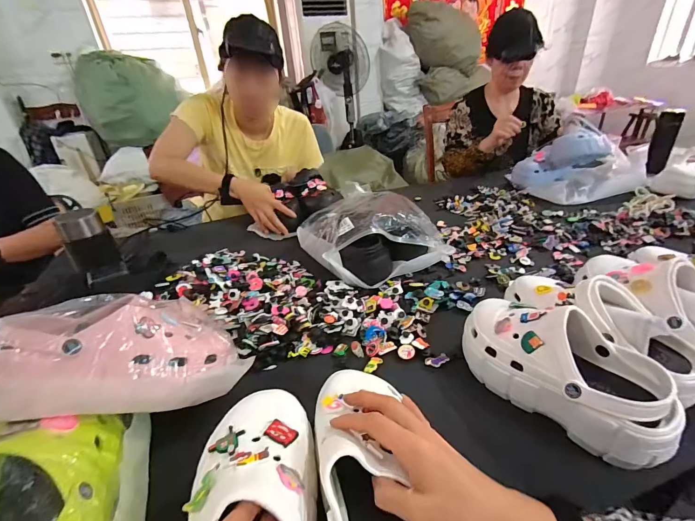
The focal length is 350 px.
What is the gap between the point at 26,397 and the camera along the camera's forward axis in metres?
0.350

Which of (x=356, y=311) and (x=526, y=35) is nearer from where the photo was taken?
(x=356, y=311)

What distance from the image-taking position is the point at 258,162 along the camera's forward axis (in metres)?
1.099

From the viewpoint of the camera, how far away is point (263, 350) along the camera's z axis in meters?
0.539

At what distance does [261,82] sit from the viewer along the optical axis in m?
0.907

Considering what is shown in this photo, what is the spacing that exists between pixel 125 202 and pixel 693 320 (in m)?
2.713

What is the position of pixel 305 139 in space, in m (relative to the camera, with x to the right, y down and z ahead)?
(-0.130, -0.381, 1.126)

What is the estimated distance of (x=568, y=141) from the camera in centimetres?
97.4

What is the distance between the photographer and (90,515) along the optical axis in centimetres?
29.7

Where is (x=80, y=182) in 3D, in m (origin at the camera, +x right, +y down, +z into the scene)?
(-1.503, -0.437, 2.068)

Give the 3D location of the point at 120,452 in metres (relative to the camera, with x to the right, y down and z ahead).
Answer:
(-0.241, 0.206, 0.377)

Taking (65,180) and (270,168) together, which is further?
(65,180)

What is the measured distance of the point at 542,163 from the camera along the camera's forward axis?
105.9cm

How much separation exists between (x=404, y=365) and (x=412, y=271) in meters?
0.252

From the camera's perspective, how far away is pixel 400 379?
0.471 m

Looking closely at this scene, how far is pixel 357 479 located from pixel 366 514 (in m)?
0.029

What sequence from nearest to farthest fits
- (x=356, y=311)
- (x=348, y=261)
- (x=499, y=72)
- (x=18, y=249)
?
(x=356, y=311), (x=348, y=261), (x=18, y=249), (x=499, y=72)

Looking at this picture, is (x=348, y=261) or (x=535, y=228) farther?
(x=535, y=228)

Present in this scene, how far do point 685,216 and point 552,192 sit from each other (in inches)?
12.02

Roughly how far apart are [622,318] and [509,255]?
346 millimetres

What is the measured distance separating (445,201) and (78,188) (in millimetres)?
2057

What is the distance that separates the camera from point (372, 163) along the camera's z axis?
156.6 cm

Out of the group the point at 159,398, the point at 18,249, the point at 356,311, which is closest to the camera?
the point at 159,398
